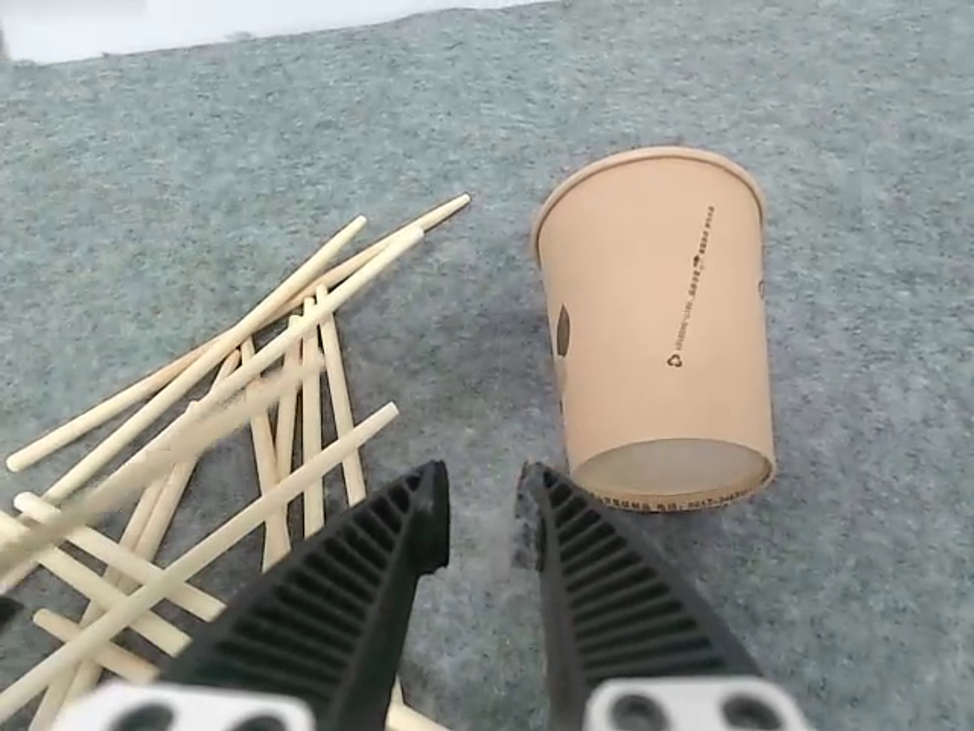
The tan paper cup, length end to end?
My estimate is 100 mm.

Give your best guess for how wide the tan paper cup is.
It's about 58 mm across.

